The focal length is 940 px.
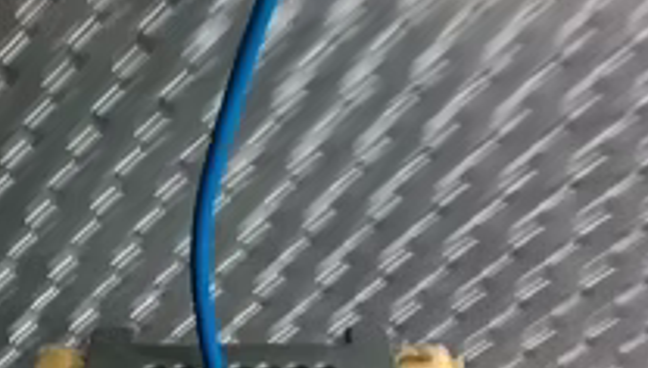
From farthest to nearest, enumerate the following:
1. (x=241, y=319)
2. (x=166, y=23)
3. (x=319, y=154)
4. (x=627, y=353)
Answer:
(x=627, y=353), (x=241, y=319), (x=319, y=154), (x=166, y=23)

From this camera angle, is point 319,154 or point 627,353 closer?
point 319,154

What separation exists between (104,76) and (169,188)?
0.127 ft

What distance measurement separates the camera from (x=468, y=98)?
0.273 metres

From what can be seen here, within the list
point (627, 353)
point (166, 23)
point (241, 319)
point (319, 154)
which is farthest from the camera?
point (627, 353)

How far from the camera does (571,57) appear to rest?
27.2 centimetres

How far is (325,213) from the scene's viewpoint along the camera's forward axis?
0.929 feet

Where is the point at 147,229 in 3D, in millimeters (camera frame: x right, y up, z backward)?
(-53, -13, -278)

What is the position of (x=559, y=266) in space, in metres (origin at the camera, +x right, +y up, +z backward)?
(0.073, -0.026, -0.301)

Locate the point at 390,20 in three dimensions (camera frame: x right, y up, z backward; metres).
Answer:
(0.018, 0.044, -0.261)

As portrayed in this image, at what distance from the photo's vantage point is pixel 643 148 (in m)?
0.287

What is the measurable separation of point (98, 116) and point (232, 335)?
84 millimetres

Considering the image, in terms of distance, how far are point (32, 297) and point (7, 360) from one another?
2.6cm

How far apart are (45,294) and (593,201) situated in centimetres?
17.0

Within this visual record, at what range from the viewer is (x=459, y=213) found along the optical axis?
28.8 centimetres

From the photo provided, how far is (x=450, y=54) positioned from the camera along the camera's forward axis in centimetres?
26.7

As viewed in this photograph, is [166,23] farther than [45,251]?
No

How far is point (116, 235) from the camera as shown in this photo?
278 mm

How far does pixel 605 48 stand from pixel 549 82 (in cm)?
1.7

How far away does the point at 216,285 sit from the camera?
0.290 m

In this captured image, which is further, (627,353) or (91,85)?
(627,353)

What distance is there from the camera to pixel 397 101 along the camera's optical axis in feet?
0.889

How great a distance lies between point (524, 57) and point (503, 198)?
4.3cm
